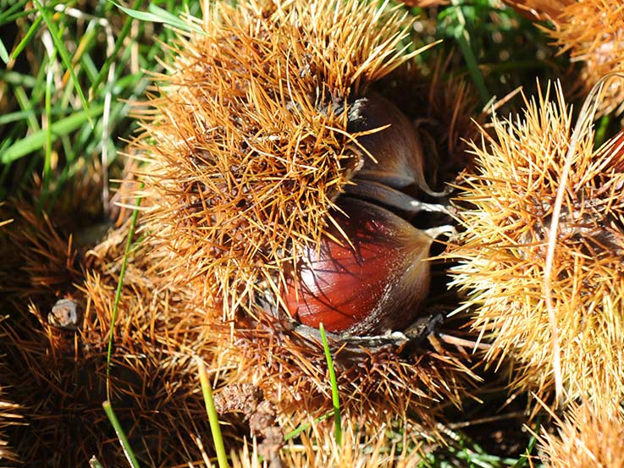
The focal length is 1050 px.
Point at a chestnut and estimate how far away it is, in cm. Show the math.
Position in the image: (361, 273)
Edges: (290, 314), (435, 229)
Size in the image = sqrt((435 - 290)^2 + (314 - 229)^2) = 168 px
Physical size: about 3.0 cm
Depth = focal length * physical size / size in the image = 1050 * 3.0 / 168 = 18.8 cm
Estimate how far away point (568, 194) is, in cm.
17.0
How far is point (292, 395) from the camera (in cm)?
19.6
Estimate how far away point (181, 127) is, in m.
0.19
